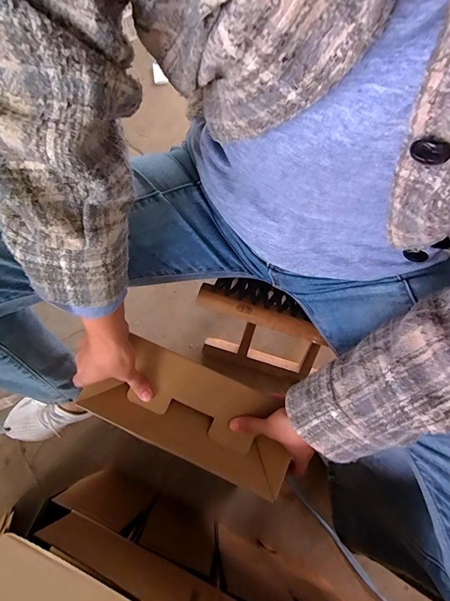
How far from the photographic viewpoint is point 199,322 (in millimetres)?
867

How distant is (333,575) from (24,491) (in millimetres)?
657

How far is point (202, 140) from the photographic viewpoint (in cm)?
38.3

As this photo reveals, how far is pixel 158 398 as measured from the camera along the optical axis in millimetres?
485

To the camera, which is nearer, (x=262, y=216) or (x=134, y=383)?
(x=262, y=216)

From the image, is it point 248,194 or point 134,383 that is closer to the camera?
point 248,194

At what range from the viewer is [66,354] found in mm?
544

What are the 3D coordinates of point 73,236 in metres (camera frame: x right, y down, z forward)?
(-0.126, -0.054, 0.289)

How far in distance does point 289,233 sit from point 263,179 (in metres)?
0.06

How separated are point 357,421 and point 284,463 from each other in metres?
0.17

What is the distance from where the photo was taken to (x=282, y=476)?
17.83 inches

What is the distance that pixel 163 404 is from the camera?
1.588 ft

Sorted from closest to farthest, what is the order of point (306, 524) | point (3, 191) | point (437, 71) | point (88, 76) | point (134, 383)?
1. point (437, 71)
2. point (88, 76)
3. point (3, 191)
4. point (134, 383)
5. point (306, 524)

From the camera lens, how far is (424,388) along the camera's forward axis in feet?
0.96

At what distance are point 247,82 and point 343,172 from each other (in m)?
0.09

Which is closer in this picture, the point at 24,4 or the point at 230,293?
the point at 24,4

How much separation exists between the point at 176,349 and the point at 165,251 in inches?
18.15

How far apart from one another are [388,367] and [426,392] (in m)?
0.04

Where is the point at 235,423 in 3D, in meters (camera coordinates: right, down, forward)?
(0.015, 0.168, 0.473)

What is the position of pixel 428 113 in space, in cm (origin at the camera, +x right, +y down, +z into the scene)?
(9.8, -9.0, 16.7)

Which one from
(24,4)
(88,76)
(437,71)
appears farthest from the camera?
(88,76)

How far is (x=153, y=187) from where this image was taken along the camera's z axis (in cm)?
40.5

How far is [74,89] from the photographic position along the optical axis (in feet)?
0.73
